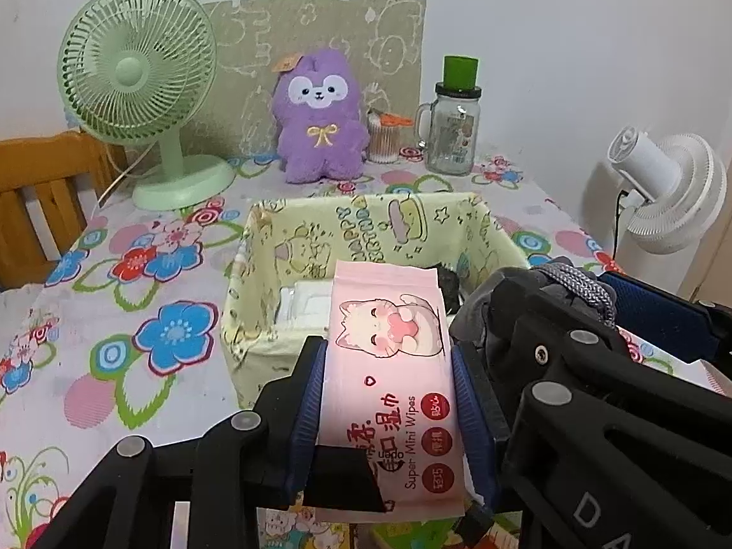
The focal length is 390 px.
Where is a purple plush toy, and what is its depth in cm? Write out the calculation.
Pixel: (317, 99)
Edge pixels: (278, 122), (360, 110)
Size in the image = sqrt((360 - 278)^2 + (122 - 110)^2) = 83 px
Actual size: about 12.5 cm
Distance from the camera = focal length * actual size / size in the image = 390 * 12.5 / 83 = 58.7 cm
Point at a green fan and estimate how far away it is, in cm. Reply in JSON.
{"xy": [136, 62], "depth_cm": 34.2}
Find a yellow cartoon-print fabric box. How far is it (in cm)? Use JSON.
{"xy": [292, 240], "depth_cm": 32.5}
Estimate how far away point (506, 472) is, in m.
0.06
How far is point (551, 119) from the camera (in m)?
0.74
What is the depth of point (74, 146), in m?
0.53
